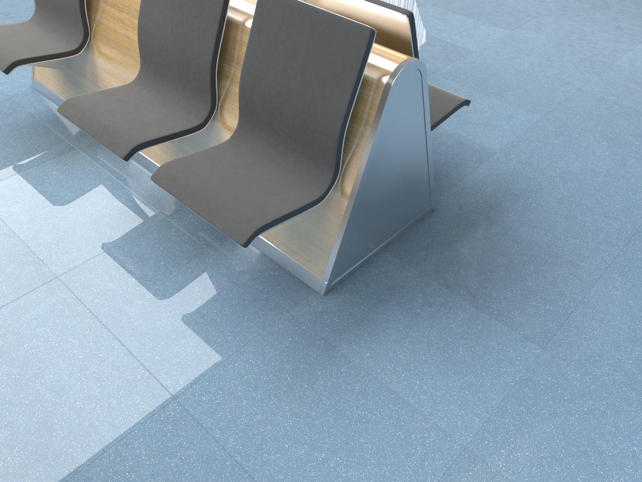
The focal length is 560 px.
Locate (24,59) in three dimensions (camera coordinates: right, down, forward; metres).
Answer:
(-1.34, -0.82, 2.52)

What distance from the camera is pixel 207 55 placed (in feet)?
6.87

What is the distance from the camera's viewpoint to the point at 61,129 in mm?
2844

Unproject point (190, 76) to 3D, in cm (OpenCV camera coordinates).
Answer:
(-52, -65, 220)

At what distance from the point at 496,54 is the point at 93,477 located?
133 inches

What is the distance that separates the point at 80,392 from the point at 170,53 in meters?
1.33

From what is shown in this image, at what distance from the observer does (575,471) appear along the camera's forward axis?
159 centimetres

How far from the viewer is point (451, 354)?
1874mm

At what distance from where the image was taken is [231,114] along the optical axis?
2.18m

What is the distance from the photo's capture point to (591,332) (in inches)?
77.2

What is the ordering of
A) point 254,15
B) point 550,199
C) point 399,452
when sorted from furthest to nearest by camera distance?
point 550,199, point 254,15, point 399,452

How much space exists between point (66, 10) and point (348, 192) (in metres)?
1.81

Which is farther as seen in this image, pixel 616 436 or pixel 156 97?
pixel 156 97

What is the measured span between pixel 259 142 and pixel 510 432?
1.29 metres

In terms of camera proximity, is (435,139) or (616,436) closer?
(616,436)

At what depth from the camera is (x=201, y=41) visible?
210 centimetres

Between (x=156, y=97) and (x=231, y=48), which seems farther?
(x=156, y=97)

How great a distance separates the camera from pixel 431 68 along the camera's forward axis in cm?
351

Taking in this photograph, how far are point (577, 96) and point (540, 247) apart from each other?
1456 mm

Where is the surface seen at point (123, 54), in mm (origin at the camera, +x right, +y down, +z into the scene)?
(-909, -854, 2556)

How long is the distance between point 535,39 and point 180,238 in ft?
9.78

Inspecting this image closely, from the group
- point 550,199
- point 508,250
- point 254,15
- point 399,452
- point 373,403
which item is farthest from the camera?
point 550,199

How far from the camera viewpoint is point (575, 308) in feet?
6.71
